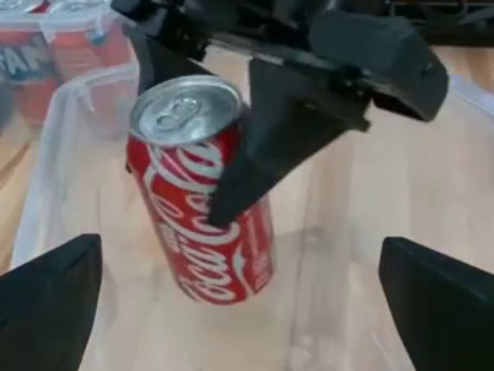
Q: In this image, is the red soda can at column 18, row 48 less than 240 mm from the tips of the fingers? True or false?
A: false
